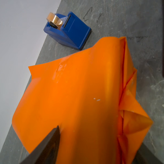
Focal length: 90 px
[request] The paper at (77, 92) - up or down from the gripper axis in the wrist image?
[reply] Up.
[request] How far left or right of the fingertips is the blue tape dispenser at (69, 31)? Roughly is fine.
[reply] 45 mm left.
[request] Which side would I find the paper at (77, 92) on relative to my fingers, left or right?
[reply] Left.
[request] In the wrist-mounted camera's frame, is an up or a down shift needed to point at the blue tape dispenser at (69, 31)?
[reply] Up.
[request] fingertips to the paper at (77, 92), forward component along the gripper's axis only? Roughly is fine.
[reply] 26 mm.
